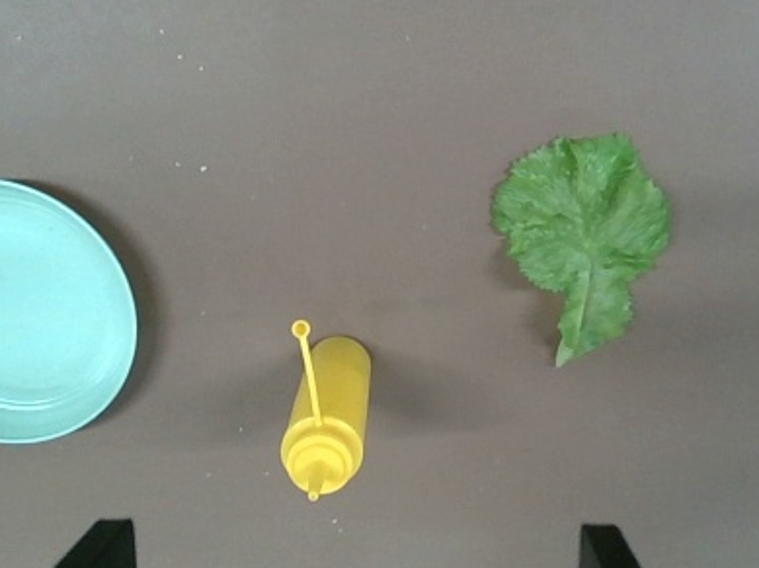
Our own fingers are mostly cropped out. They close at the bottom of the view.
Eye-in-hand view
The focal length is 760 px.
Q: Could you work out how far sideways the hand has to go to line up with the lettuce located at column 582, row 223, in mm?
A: Looks like 133 millimetres to the right.
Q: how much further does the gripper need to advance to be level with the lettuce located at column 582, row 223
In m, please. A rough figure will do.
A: Close to 0.38 metres.
